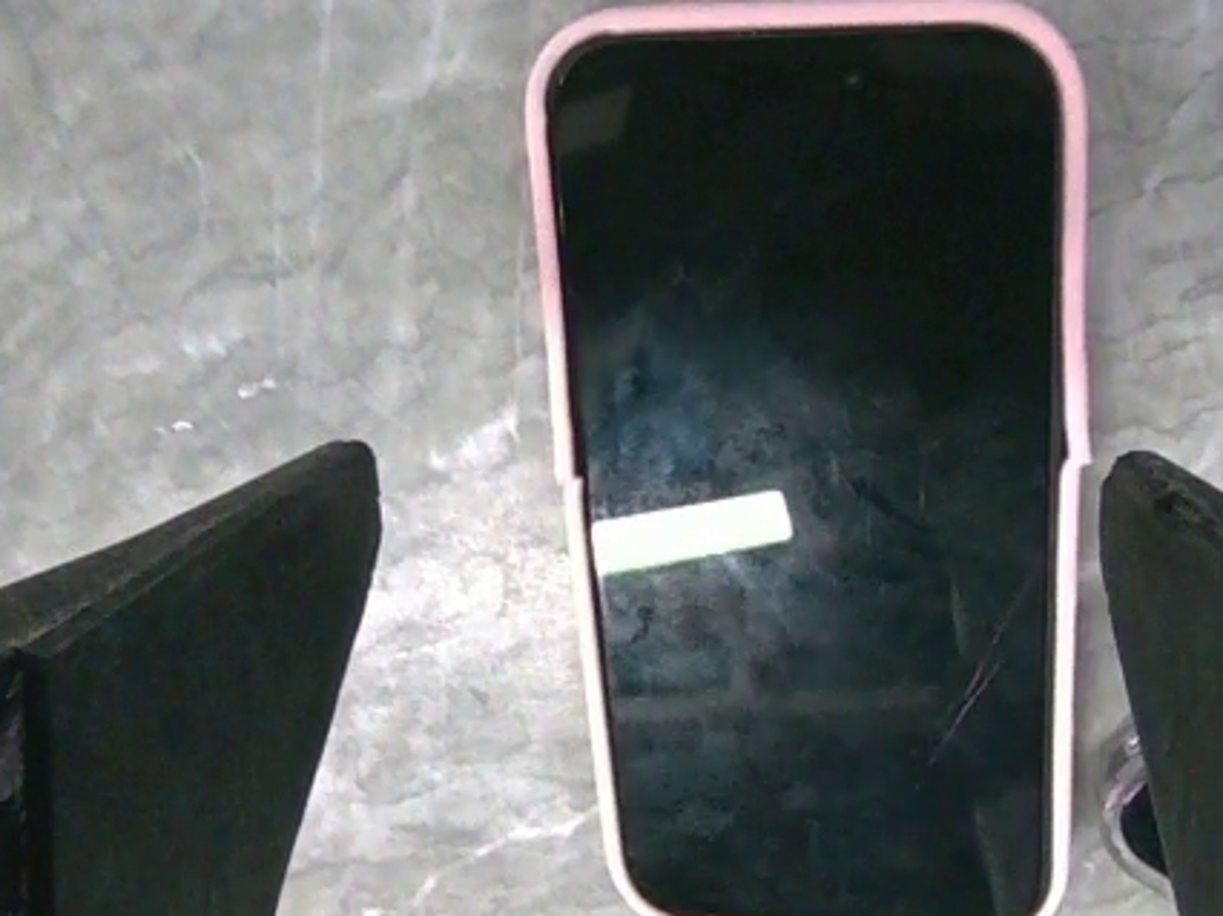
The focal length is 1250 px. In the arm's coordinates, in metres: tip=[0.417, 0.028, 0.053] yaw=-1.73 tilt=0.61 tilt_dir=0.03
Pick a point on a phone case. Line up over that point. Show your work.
Phone case: pixel (836, 12)
Where the gripper would land: (778, 386)
Offset right in the picture ≈ 0.008 m
Offset up in the picture ≈ 0.052 m
Picture right, in the arm's axes = (cos(yaw), sin(yaw)) = (cos(-1.73), sin(-1.73)) = (-0.159, -0.987)
Picture up, in the arm's axes = (-sin(yaw), cos(yaw)) = (0.987, -0.159)
Move = offset right * picture right + offset up * picture up = 0.008 * (-0.159, -0.987) + 0.052 * (0.987, -0.159) = (0.050, -0.016) m
Goal = tip + move = (0.417, 0.028) + (0.050, -0.016) = (0.467, 0.012) m
Length of the move = sqrt(0.050^2 + (-0.016)^2) = 0.052 m
Lined up before the move (within 0.02 m)? 0.052 >= 0.02, so no
